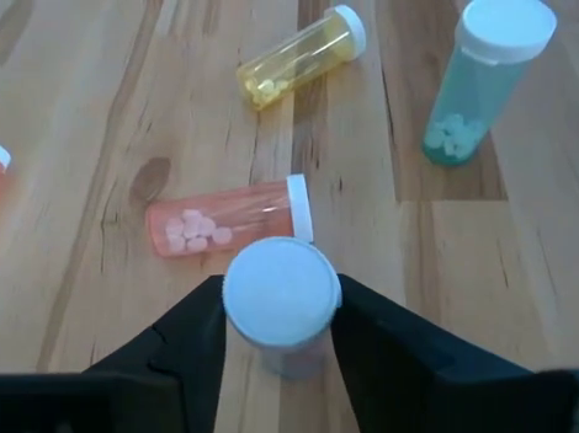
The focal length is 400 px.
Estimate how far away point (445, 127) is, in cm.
15.8
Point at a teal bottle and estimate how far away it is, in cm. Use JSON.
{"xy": [484, 75], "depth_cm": 12.9}
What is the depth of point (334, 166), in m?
0.176
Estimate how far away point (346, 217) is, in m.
0.163
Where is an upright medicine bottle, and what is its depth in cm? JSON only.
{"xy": [280, 295], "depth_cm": 8.3}
